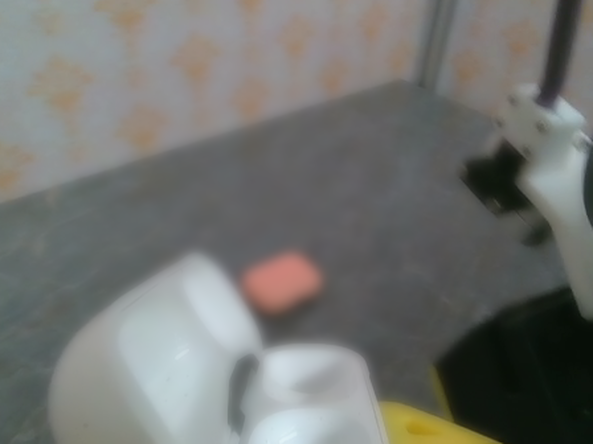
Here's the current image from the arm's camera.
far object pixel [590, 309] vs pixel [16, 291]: pixel [16, 291]
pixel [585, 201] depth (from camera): 97mm
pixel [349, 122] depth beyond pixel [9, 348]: 326mm
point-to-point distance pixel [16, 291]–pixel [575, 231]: 387mm
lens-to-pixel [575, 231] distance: 163mm
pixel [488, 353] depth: 179mm
